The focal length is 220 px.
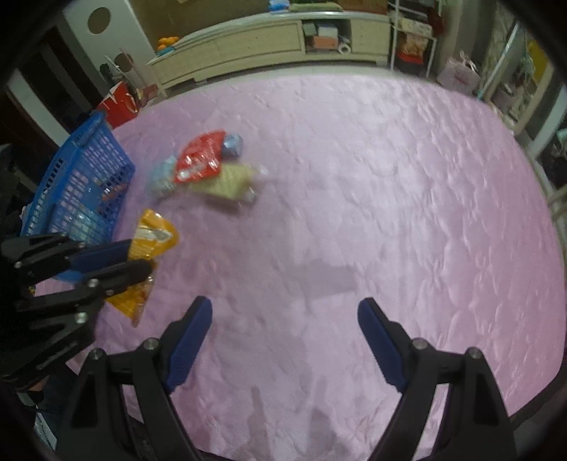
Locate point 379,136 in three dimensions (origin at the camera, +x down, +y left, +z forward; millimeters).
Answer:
(-137, -124, 242)

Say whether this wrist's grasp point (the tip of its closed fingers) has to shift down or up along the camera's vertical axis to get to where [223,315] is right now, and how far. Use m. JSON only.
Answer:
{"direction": "down", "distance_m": 0.034}

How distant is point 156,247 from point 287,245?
0.119 m

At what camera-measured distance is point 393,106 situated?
0.857ft

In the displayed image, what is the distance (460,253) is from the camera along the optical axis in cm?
17.4

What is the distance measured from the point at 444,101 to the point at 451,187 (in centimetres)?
22.6

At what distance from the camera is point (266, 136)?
0.269 meters

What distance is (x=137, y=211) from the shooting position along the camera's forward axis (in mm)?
258

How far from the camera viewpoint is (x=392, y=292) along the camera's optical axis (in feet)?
0.576

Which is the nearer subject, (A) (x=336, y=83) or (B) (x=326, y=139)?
(B) (x=326, y=139)

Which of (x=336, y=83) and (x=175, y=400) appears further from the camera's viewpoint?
(x=336, y=83)

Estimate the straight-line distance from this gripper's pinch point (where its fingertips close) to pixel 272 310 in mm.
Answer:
63

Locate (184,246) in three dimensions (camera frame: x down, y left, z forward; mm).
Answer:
(7, 111, 223)

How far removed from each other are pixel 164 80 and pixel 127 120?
1.377 feet

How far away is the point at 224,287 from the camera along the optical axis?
0.200 metres

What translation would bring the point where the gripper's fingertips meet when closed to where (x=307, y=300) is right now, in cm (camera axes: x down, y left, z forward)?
(1.6, -1.9, 5.6)

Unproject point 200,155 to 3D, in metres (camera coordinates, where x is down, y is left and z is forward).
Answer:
(-0.105, 0.103, 0.238)

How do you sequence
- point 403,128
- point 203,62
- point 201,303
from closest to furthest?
1. point 201,303
2. point 403,128
3. point 203,62

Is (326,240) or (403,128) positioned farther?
(403,128)

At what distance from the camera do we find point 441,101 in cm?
25.8

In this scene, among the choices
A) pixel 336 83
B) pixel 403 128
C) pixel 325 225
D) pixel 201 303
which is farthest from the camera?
pixel 336 83

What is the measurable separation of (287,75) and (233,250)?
52.79 inches

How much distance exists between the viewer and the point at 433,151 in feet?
0.728

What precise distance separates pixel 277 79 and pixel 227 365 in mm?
454

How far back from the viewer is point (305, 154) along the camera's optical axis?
0.808ft

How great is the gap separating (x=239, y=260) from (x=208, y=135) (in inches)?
7.04

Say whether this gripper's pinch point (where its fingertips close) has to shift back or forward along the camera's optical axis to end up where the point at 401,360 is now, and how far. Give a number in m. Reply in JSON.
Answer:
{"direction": "back", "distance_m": 0.067}
